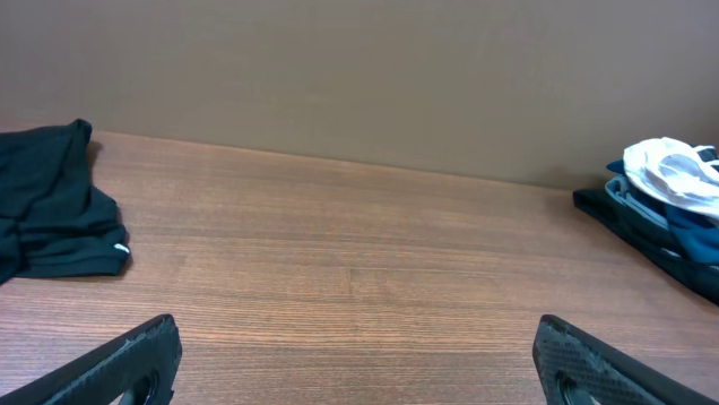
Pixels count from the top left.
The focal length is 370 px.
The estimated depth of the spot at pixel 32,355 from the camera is 24.6 centimetres.
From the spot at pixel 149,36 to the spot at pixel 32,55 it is 16.3 centimetres.
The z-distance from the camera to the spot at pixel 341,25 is 51.9 centimetres.
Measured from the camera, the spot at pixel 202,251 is 36.9 centimetres away.
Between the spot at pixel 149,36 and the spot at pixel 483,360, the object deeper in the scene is the spot at pixel 149,36.
